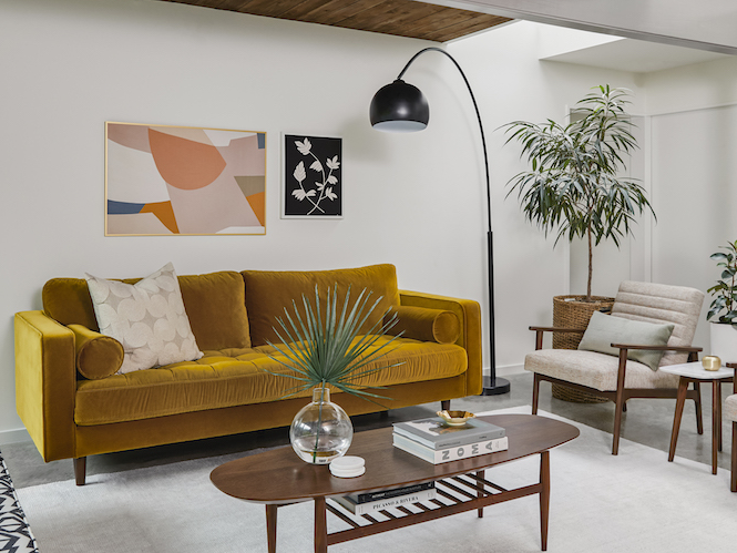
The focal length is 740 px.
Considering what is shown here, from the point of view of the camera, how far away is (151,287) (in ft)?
12.8

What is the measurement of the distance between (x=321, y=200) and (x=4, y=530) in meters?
3.38

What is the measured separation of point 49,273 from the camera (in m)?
4.22

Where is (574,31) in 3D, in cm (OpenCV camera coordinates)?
(154, -183, 547)

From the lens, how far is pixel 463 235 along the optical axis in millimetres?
5546

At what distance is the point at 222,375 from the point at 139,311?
0.54 meters

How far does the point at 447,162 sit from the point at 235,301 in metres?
2.00

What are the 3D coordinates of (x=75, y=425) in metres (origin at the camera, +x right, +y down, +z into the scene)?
(-1.27, 0.65, 3.35)

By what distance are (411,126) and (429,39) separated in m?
1.11

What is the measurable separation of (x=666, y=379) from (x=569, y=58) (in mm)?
3003

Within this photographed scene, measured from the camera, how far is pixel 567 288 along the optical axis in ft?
19.8

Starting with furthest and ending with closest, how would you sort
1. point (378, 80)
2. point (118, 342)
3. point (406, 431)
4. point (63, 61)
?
point (378, 80) → point (63, 61) → point (118, 342) → point (406, 431)

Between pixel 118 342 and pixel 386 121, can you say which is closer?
pixel 118 342

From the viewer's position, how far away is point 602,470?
342cm

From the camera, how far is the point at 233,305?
432cm

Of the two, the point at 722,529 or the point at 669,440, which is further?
the point at 669,440

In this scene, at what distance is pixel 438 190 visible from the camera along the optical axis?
5.42m

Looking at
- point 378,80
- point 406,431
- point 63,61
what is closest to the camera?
point 406,431

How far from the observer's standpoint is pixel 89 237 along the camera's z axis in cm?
431

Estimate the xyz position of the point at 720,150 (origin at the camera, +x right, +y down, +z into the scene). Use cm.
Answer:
(279, -100, 570)

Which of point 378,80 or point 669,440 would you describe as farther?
point 378,80

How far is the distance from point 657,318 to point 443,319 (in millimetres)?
1227

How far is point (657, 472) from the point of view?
11.1 feet
